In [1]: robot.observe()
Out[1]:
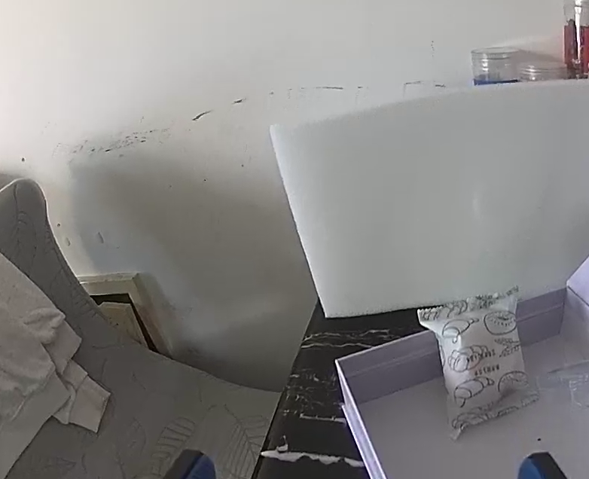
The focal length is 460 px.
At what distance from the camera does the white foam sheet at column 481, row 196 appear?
about 14.0 inches
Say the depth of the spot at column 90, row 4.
about 24.8 inches
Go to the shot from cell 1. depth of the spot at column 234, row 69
about 24.6 inches
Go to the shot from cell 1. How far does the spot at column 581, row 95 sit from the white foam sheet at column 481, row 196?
about 4.7 inches
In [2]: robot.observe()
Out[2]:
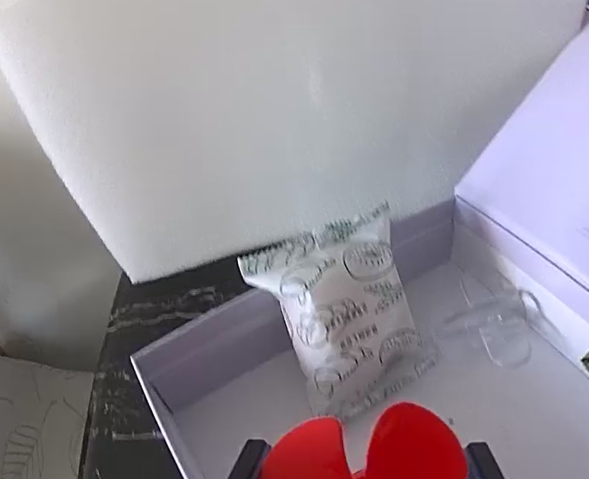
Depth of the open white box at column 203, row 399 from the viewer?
about 10.1 inches
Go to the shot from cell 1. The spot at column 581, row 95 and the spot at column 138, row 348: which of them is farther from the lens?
the spot at column 138, row 348
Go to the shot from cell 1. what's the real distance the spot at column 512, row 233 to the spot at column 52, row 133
about 31.0 inches
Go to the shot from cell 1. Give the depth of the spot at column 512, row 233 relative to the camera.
about 15.0 inches
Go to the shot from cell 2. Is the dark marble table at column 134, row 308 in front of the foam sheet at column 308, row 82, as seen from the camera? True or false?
false
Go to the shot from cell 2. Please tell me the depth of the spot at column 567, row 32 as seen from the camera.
about 10.1 inches
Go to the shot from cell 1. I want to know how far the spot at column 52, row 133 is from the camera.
about 30.5 inches
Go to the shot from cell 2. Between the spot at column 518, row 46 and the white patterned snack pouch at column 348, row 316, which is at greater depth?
the spot at column 518, row 46
